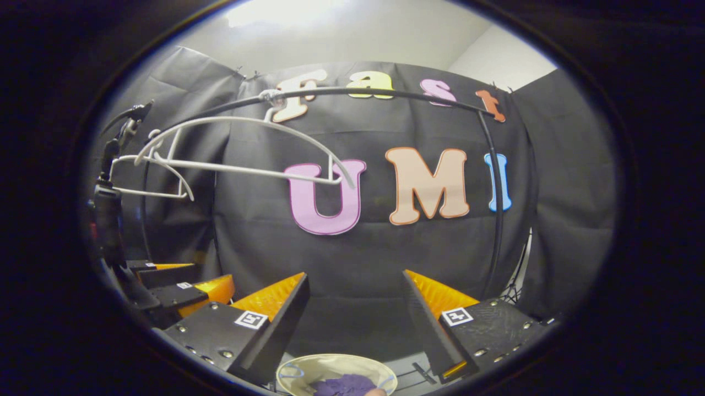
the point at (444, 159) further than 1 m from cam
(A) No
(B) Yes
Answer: A
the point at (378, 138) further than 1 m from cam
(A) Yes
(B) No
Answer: B
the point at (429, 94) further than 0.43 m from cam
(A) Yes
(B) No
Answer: A
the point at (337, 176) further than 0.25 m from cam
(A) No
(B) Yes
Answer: B
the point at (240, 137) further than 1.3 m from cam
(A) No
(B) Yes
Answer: A
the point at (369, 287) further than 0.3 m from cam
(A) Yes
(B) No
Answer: A
